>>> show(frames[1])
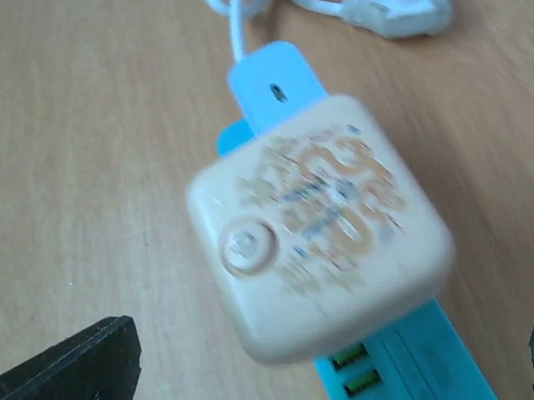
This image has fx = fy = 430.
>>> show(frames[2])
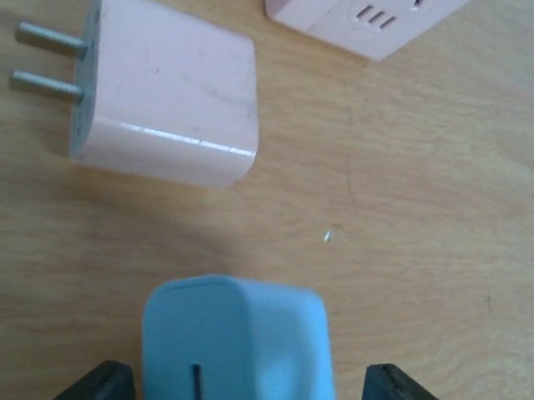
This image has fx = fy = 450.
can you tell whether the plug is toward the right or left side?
left
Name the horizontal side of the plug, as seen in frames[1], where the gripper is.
left
